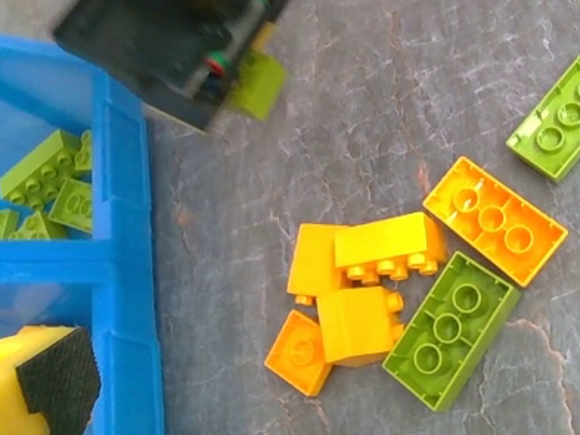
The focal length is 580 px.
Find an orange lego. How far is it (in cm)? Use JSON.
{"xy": [489, 216], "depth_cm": 27.6}
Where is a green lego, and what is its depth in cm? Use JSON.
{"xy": [470, 303], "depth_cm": 27.3}
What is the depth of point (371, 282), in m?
0.294
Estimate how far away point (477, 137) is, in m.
0.315
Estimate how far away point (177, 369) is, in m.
0.338
